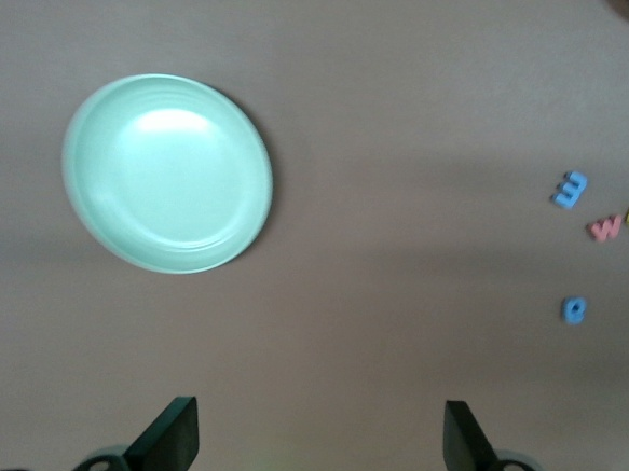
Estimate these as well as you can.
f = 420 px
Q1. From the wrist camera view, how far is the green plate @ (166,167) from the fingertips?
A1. 14.4 inches

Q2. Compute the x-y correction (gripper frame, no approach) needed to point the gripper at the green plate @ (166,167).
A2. left by 7.1 inches, then up by 5.4 inches

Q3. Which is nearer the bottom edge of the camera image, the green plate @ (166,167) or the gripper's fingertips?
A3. the gripper's fingertips

